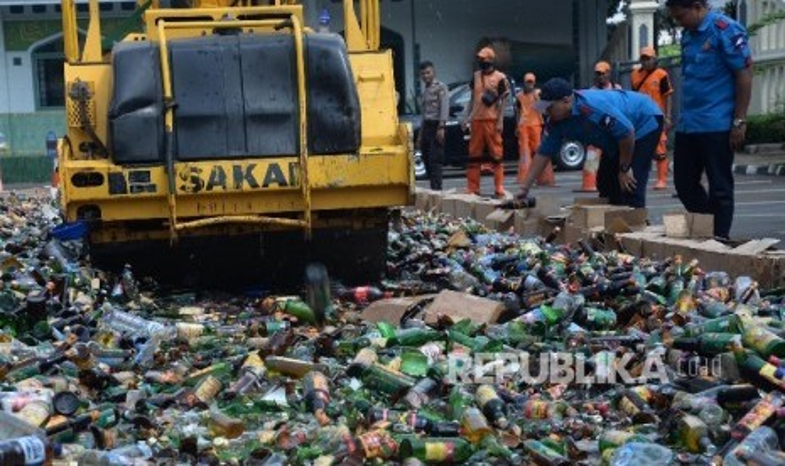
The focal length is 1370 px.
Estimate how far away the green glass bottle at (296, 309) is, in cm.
744.5
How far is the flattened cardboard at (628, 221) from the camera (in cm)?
947.7
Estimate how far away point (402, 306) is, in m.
7.27
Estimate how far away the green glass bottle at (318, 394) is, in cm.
543.9
